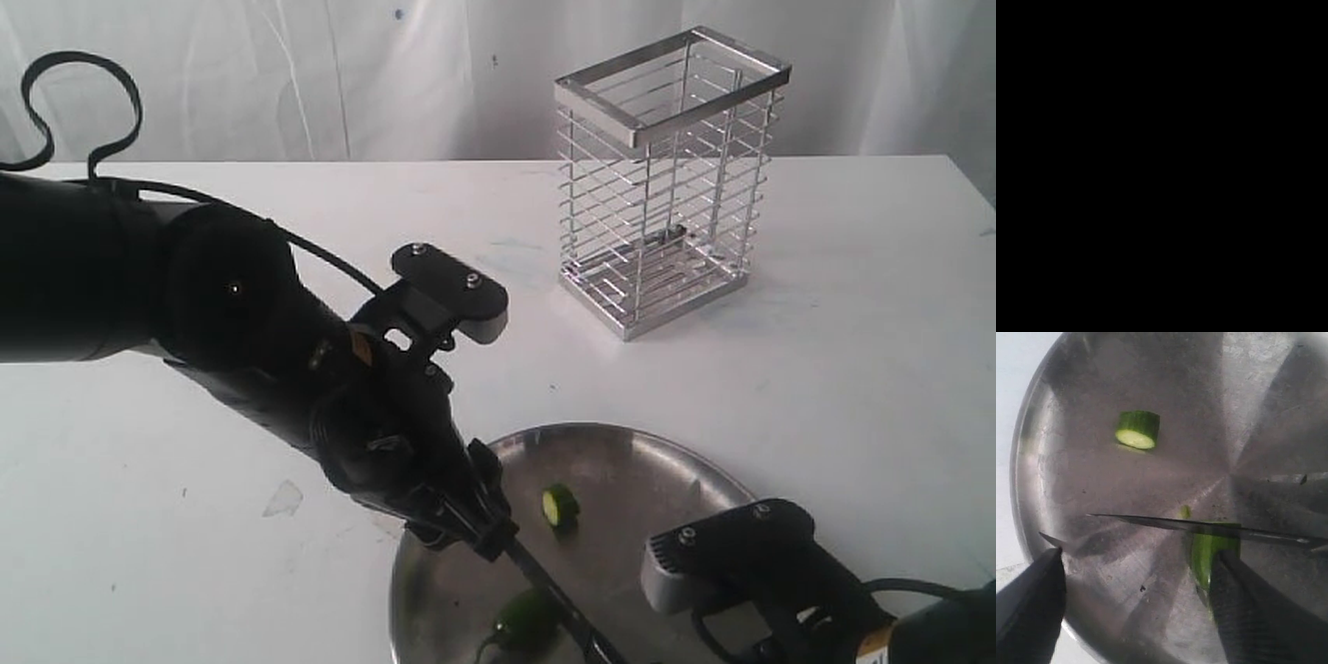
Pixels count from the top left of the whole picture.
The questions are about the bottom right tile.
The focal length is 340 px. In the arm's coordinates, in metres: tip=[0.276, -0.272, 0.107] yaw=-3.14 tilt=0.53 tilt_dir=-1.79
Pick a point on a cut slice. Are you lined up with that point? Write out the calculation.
Cut slice: pixel (1137, 429)
Where the gripper would land: (1120, 559)
Offset right in the picture ≈ 0.005 m
Offset up in the picture ≈ 0.065 m
Picture right, in the arm's axes = (cos(yaw), sin(yaw)) = (cos(-3.14), sin(-3.14)) = (-1.000, -0.002)
Picture up, in the arm's axes = (-sin(yaw), cos(yaw)) = (0.002, -1.000)
Move = offset right × picture right + offset up × picture up = 0.005 × (-1.000, -0.002) + 0.065 × (0.002, -1.000) = (-0.005, -0.065) m
Target = tip + move = (0.276, -0.272) + (-0.005, -0.065) = (0.271, -0.337) m
Length of the move = √((-0.005)² + (-0.065)²) = 0.065 m
Lined up (within 0.02 m)? 0.065 ≥ 0.02, so no
